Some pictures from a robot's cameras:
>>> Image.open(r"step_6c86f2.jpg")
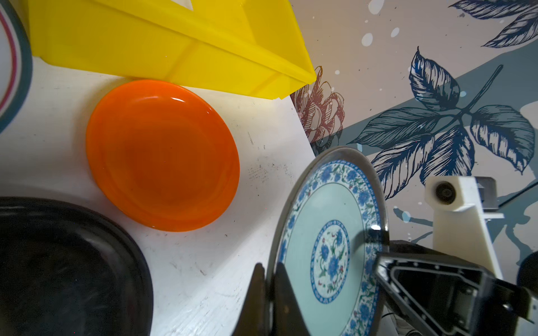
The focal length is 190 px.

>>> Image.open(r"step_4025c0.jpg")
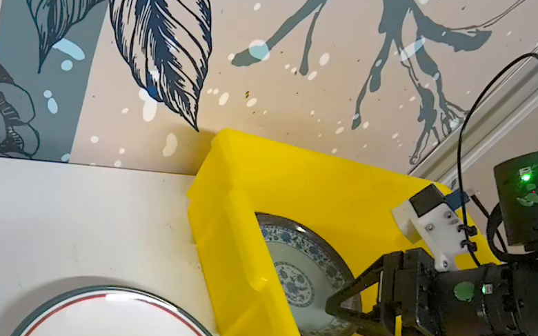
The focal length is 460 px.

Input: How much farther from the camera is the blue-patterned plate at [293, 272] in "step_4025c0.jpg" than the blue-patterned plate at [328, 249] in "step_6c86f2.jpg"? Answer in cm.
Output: 37.0
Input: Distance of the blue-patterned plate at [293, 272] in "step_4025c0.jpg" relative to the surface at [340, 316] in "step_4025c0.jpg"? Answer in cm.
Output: 7.4
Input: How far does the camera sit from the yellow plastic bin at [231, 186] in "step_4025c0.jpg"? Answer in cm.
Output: 41.2
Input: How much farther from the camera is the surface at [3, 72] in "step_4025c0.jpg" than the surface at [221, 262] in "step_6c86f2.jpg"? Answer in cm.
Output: 16.8
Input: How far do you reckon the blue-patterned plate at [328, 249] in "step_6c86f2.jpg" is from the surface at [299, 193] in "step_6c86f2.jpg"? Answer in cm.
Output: 6.1
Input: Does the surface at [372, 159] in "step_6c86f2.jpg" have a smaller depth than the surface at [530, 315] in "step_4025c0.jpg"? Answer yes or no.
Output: No
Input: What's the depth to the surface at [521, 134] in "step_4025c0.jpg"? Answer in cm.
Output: 74.5
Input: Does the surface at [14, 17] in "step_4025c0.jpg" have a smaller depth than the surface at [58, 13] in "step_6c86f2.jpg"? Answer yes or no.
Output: No
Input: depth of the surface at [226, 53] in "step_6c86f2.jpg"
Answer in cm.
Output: 20.6
